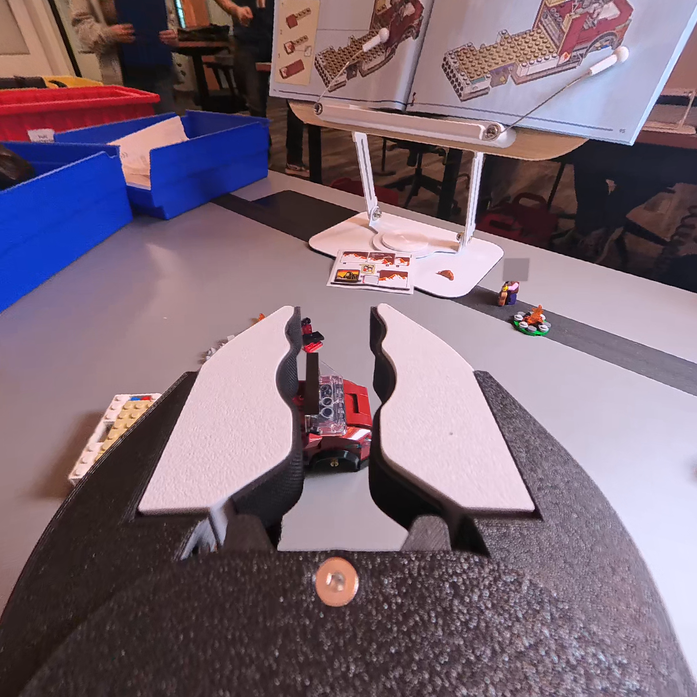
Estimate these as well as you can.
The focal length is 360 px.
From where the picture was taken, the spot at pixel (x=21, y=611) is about 2.0 inches away.
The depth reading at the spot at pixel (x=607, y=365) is 12.6 inches.
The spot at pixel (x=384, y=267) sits 16.7 inches from the camera.
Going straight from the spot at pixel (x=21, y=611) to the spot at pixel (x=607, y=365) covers 15.0 inches.
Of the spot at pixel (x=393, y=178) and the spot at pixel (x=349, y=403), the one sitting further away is the spot at pixel (x=393, y=178).
